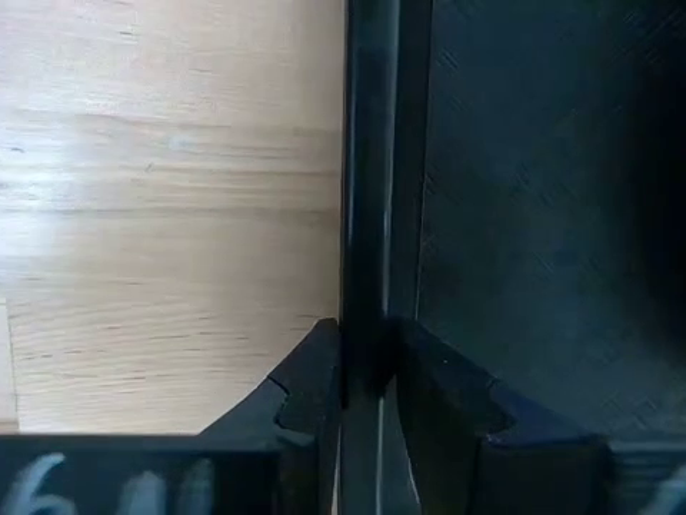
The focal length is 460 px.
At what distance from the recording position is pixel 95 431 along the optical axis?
11.4 cm

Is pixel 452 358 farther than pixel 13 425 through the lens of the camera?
No

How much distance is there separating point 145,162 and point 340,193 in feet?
0.14

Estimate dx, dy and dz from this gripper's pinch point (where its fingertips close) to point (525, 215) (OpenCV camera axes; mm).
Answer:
(37, -30, 4)

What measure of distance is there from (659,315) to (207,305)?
0.12 m

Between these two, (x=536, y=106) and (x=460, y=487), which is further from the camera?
(x=536, y=106)

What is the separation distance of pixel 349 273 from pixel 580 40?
7.4cm

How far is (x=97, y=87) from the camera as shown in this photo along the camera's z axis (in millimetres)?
95

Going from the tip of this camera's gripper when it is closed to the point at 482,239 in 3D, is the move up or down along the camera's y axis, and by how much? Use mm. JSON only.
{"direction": "up", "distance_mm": 24}

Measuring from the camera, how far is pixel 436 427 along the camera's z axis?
0.07 m

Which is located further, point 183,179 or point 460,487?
point 183,179

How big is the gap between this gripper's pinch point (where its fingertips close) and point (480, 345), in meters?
0.03

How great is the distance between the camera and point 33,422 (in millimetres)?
109

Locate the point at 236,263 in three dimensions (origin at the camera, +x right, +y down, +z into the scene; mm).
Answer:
(-25, 1, 106)

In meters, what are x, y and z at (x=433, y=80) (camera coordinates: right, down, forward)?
(0.020, -0.039, 0.104)

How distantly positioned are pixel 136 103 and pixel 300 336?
63 millimetres

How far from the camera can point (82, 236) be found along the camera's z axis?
101 millimetres

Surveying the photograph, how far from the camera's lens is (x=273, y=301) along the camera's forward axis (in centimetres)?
10.9

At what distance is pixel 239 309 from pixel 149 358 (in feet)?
0.08

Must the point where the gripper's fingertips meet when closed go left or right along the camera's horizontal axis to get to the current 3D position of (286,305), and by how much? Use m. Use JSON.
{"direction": "left", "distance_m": 0.020}

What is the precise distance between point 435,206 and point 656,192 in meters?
0.06

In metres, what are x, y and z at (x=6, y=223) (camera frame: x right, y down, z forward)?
(-0.074, -0.007, 0.099)

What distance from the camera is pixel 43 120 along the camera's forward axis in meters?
0.10

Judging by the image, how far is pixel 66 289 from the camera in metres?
0.10

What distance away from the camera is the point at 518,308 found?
11.8 cm
